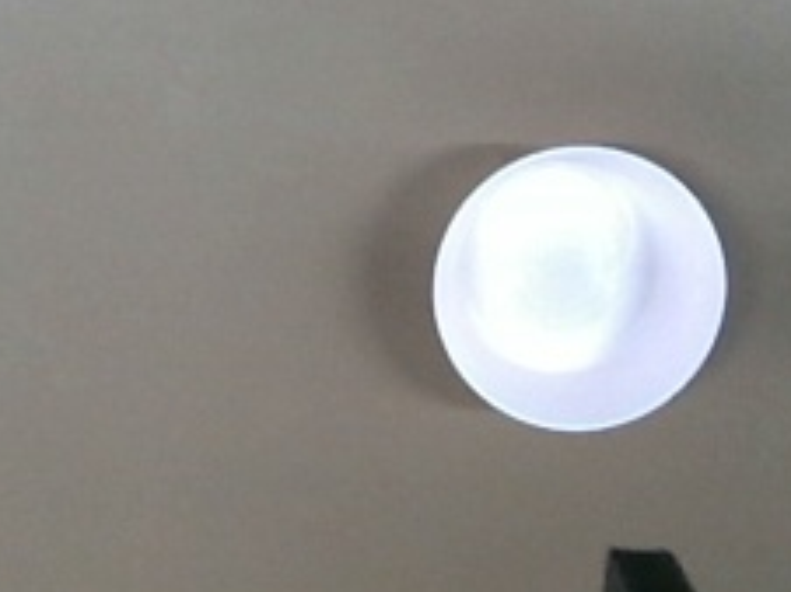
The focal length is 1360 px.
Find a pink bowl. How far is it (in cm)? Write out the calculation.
Pixel: (579, 278)
Edge pixels: (432, 290), (729, 290)
Size in pixels = 729 − 432 = 297 px
Actual size ≈ 12.4 cm
Distance from the camera = focal length × actual size / size in pixels = 1360 × 12.4 / 297 = 56.8 cm
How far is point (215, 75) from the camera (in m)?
0.587
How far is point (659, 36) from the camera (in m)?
0.583
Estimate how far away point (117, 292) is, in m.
0.599
